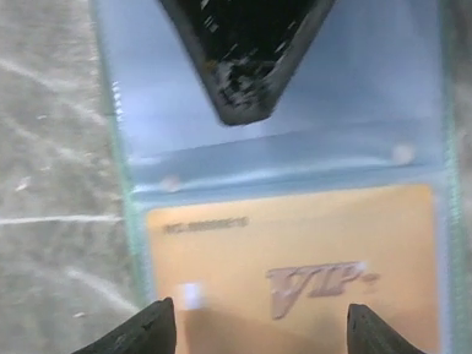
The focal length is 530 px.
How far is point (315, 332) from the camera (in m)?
0.17
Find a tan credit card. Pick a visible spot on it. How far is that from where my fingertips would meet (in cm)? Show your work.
Where the fingertips would meet: pixel (257, 316), depth ≈ 14.9 cm
Tan credit card: pixel (266, 263), depth ≈ 17.2 cm
Ahead = object depth - fingertip depth = 17.2 - 14.9 = 2.3 cm
Right of the fingertips ≈ 0.2 cm
Down from the fingertips ≈ -1.4 cm
Distance = √(ahead² + right² + down²) = √(2.3² + 0.2² + (-1.4)²) = 2.7 cm
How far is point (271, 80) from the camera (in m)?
0.12
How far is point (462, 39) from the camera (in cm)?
15.9
